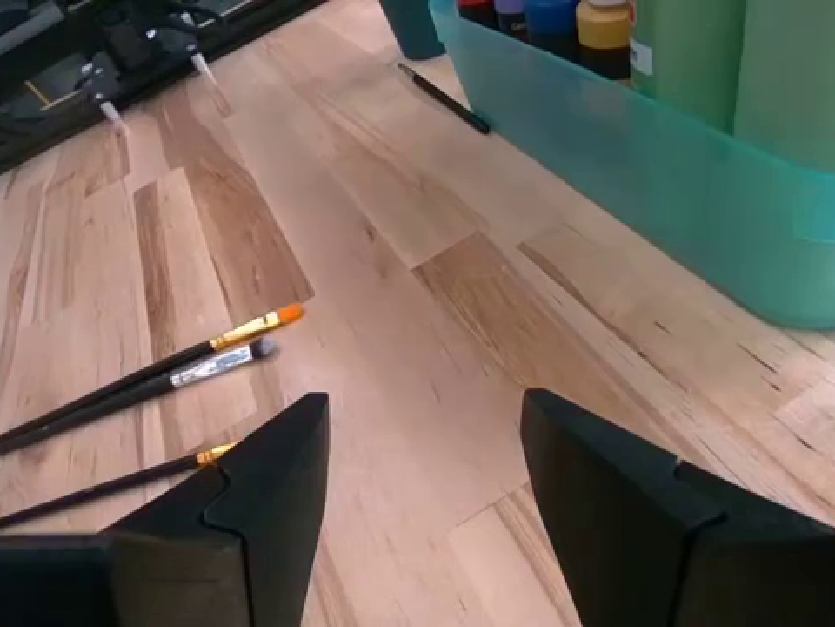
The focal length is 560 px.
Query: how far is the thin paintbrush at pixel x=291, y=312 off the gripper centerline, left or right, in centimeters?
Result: left by 5.4 centimeters
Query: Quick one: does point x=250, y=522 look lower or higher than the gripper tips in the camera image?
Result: lower
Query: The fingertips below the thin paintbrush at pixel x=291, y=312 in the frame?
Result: yes
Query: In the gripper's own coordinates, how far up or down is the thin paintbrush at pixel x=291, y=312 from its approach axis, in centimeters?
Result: down by 3.9 centimeters
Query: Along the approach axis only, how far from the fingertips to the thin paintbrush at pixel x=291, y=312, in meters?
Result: 0.158 meters
